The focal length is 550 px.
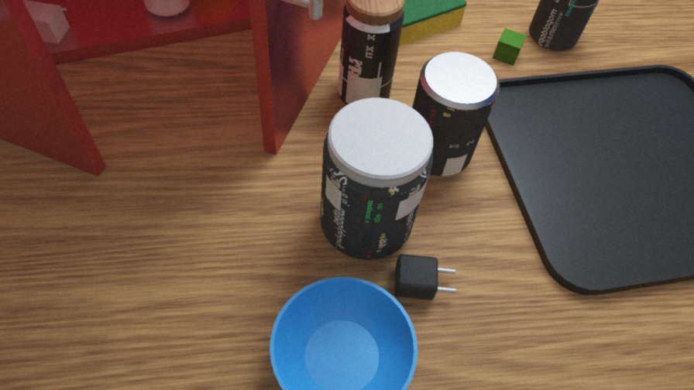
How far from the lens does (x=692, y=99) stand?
66.0cm

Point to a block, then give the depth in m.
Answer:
(509, 46), 0.660 m

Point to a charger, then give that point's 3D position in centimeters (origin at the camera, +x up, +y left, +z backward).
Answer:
[419, 277], at (-7.2, -6.4, -48.0)

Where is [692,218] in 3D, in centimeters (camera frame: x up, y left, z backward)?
(-2.4, -35.5, -56.2)

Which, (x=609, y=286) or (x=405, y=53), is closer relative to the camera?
(x=609, y=286)

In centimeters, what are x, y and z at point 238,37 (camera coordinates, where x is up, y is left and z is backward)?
(19.5, 13.4, -67.5)

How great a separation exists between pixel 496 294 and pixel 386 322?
0.112 meters

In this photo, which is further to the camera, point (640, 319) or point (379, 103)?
point (640, 319)

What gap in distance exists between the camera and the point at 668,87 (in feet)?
2.195

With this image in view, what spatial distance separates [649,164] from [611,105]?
8.8cm

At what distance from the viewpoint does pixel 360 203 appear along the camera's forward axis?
1.418 ft

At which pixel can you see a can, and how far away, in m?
(455, 107), 0.486 m

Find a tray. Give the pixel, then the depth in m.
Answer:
(602, 172), 0.588 m

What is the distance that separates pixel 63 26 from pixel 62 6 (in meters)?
0.050

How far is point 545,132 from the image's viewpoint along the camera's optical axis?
61.5 centimetres

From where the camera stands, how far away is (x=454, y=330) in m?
0.482

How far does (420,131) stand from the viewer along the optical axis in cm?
43.3

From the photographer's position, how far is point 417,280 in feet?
1.569

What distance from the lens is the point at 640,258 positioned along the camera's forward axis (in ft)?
1.744

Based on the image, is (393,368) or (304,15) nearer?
(393,368)

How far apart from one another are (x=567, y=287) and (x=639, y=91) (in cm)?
30.0
